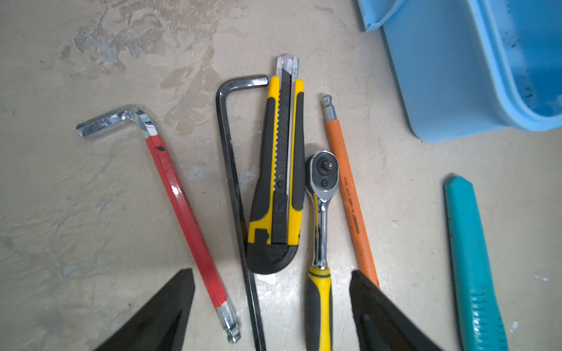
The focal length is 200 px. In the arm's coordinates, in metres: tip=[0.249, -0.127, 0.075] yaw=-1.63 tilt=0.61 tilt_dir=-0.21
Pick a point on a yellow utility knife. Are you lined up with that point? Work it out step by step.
Yellow utility knife: at (276, 215)
Going straight down, the gripper lands at: (261, 256)
Offset right in the image ≈ 0.010 m
Offset up in the image ≈ 0.027 m
Image right, in the arm's axes = (cos(yaw), sin(yaw)) = (cos(-1.63), sin(-1.63)) = (-0.059, -0.998)
Image up, in the arm's axes = (-sin(yaw), cos(yaw)) = (0.998, -0.059)
Move = offset right × image right + offset up × image up = 0.010 × (-0.059, -0.998) + 0.027 × (0.998, -0.059) = (0.026, -0.012) m
Target = tip + move = (0.249, -0.127) + (0.026, -0.012) = (0.275, -0.139) m
Length of the move = √(0.026² + (-0.012)²) = 0.029 m
Lined up (within 0.02 m)? 0.029 ≥ 0.02, so no
